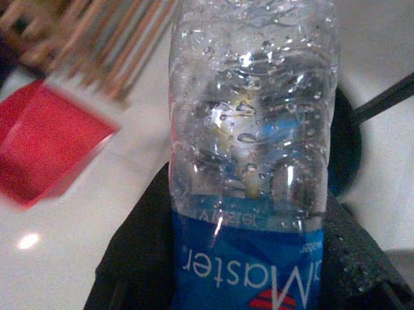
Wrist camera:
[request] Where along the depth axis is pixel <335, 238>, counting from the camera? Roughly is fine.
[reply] About 6 centimetres.
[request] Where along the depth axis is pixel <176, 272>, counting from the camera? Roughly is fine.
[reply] About 6 centimetres.
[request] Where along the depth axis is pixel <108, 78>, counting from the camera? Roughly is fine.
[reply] About 54 centimetres.
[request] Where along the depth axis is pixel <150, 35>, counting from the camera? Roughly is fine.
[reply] About 65 centimetres.
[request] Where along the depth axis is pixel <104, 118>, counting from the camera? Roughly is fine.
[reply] About 63 centimetres.
